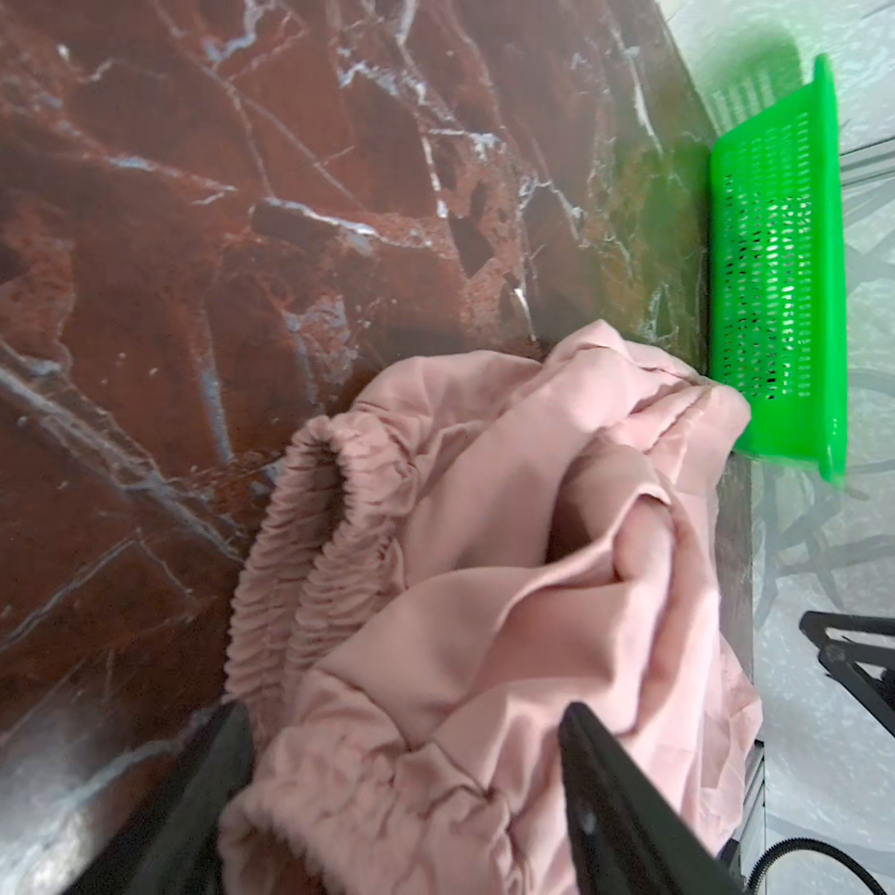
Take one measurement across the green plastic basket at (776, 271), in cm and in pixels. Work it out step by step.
Physical size: about 31.5 cm
Edge pixels: (776, 102), (779, 458)
Apparent size = sqrt((779 - 776)^2 + (458 - 102)^2) = 356 px
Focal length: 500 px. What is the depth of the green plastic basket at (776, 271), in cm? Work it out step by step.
Depth = focal length * physical size / apparent size = 500 * 31.5 / 356 = 44.2 cm
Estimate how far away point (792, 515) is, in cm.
69.2
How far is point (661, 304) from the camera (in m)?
0.402
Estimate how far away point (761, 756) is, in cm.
68.6
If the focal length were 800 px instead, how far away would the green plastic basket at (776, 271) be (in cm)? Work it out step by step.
Depth = focal length * physical size / apparent size = 800 * 31.5 / 356 = 70.8 cm
